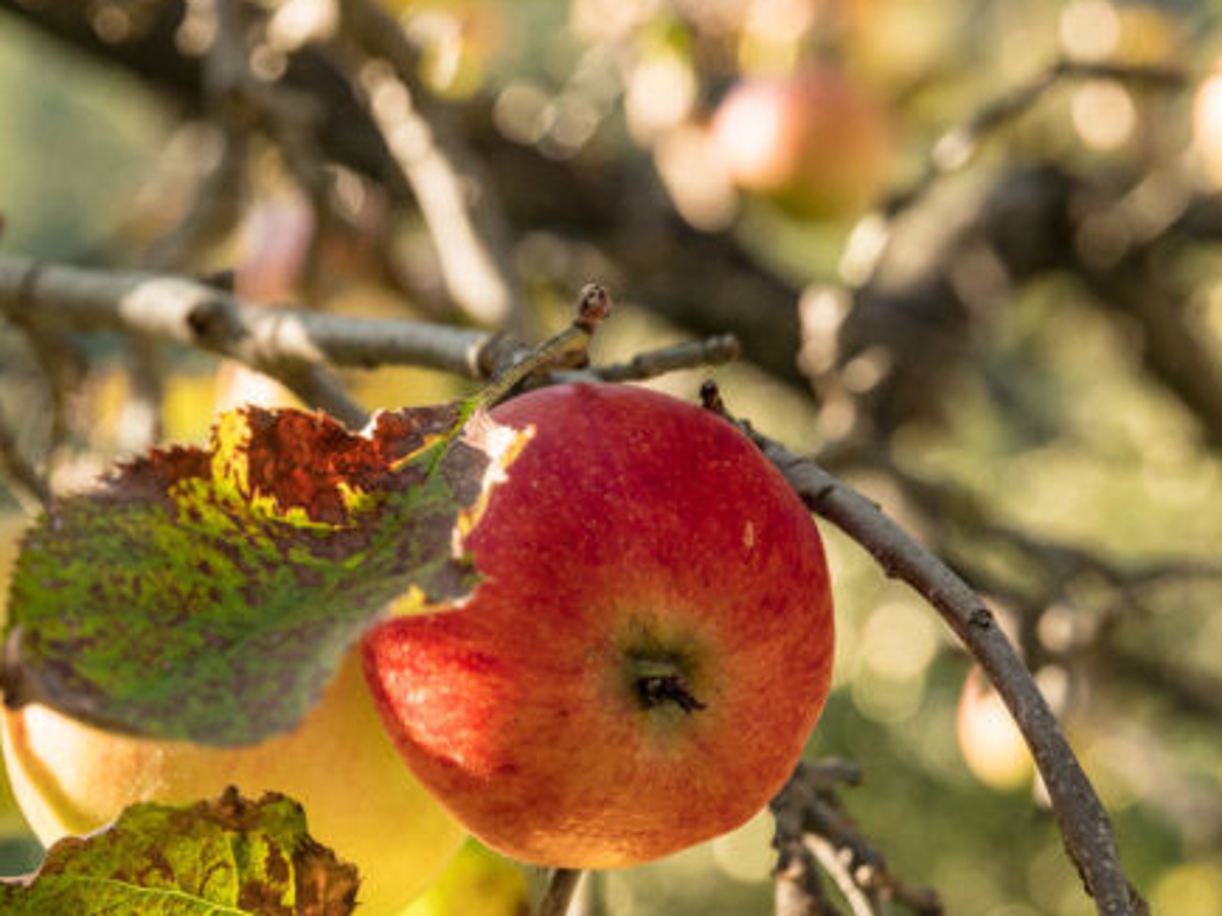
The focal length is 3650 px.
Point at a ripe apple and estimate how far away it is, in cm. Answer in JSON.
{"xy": [619, 636], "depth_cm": 49.1}
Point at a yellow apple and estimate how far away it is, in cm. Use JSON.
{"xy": [287, 760], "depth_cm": 50.9}
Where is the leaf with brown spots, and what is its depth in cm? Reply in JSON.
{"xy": [240, 571], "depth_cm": 46.8}
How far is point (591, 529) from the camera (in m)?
0.487
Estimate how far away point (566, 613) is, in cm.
48.9
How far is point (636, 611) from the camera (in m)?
0.488
